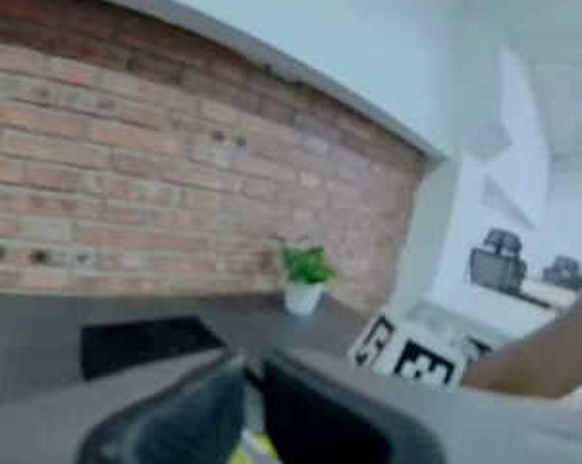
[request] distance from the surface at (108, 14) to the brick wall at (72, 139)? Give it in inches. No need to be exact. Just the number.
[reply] 11
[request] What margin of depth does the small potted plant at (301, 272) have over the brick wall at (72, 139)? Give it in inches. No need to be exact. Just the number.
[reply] 13
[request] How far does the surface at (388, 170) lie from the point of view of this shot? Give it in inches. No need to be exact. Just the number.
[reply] 47
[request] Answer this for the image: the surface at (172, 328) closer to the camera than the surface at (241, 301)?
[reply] yes
